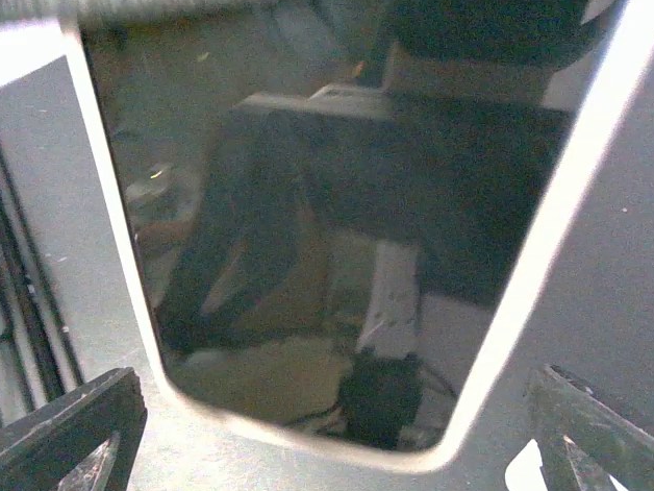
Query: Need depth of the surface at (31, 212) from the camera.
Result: 43.6 cm.
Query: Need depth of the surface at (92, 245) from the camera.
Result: 40.8 cm.
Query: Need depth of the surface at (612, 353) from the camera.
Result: 31.2 cm.
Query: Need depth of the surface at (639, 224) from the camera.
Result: 35.1 cm.
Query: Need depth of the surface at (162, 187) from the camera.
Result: 7.3 cm.
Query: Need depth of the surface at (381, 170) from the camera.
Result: 6.1 cm.
